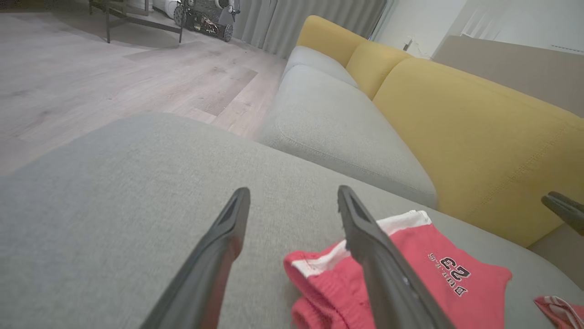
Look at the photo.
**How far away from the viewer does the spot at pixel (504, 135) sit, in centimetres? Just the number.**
58.4

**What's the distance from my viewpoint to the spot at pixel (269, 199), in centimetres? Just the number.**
29.5

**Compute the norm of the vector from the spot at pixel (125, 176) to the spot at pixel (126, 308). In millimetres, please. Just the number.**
149

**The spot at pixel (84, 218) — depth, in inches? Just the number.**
7.7

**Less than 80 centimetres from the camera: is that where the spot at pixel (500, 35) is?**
No

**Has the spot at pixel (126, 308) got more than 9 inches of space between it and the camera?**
No

